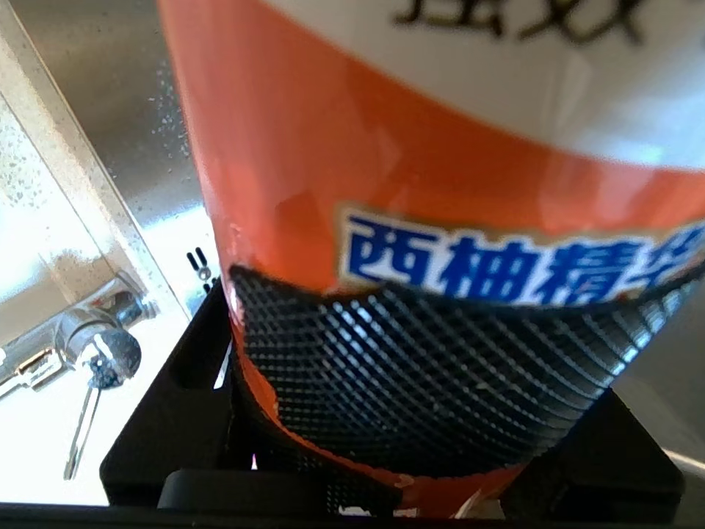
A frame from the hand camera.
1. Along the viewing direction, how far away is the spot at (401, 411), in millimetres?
64 mm from the camera.
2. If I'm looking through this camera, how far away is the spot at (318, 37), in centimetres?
Its depth is about 4.0 cm.
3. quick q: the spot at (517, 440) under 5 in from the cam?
yes
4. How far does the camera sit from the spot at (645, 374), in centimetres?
I'd estimate 36.3 cm.
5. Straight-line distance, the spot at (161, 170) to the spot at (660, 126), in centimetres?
About 36.8 cm apart.
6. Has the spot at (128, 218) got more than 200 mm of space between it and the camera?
yes
